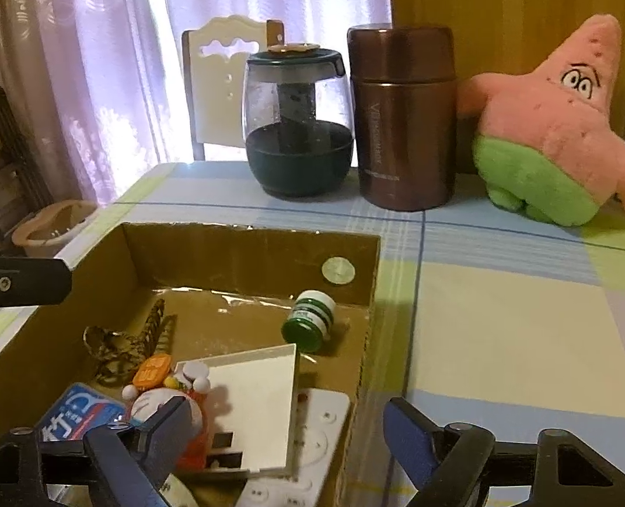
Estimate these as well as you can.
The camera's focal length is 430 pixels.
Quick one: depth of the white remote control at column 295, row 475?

0.20 m

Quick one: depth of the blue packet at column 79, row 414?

0.22 m

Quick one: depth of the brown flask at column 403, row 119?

0.42 m

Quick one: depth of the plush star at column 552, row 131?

0.36 m

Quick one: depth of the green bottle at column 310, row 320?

0.28 m

